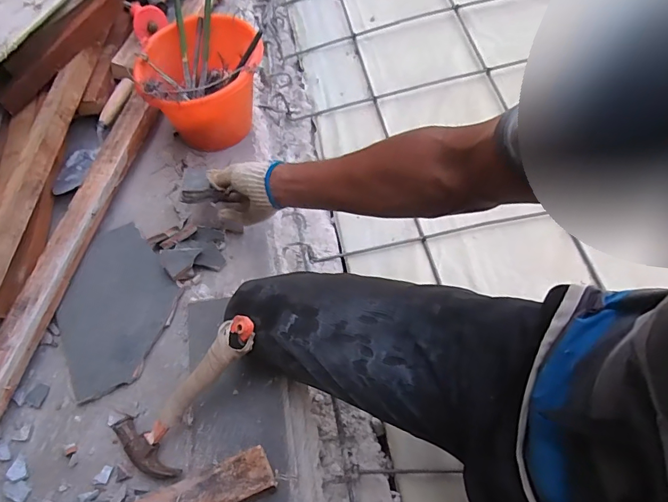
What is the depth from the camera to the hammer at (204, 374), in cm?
60.9
